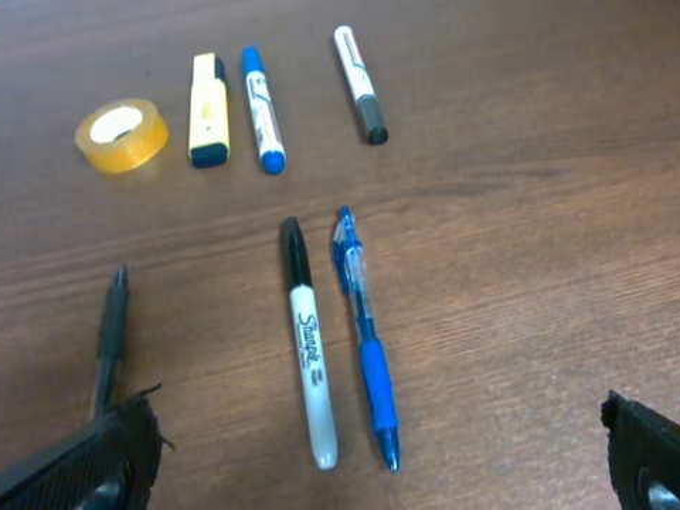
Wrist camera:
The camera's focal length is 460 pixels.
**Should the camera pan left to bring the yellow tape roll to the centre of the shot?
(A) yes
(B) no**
(A)

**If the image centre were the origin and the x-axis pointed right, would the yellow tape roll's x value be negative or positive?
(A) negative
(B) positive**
(A)

